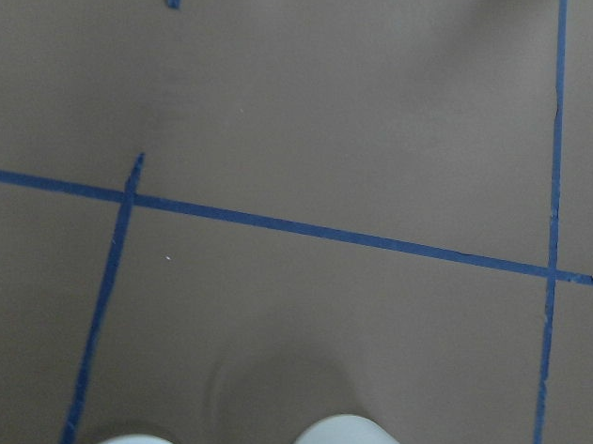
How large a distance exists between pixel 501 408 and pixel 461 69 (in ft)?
1.051

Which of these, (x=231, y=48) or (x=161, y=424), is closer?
(x=161, y=424)

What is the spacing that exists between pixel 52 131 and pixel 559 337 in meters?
0.485

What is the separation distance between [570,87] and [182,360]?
461 mm

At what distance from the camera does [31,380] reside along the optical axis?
322 millimetres

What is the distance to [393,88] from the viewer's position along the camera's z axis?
1.338 ft

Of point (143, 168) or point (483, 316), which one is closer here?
point (143, 168)

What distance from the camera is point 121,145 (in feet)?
1.161

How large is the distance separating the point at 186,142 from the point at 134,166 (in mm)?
46

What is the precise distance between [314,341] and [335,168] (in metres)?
0.151

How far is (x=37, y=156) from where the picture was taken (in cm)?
34.0

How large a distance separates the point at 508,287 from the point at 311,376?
20.4 centimetres

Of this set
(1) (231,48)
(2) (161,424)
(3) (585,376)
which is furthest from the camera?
(3) (585,376)

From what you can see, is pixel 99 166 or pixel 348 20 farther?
pixel 348 20

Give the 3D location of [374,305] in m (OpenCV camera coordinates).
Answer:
(0.068, 0.073, 0.381)

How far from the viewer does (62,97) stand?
1.146ft

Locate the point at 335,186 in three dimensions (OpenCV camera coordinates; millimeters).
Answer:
(35, -32, 386)

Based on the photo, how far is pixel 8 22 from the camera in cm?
34.8

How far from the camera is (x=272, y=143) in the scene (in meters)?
0.379

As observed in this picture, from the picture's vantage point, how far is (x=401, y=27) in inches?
16.43

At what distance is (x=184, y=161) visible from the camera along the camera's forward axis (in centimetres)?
36.2

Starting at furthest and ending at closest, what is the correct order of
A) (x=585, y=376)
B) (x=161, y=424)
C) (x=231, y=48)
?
1. (x=585, y=376)
2. (x=231, y=48)
3. (x=161, y=424)

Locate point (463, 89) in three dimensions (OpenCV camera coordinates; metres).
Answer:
(0.162, -0.128, 0.423)
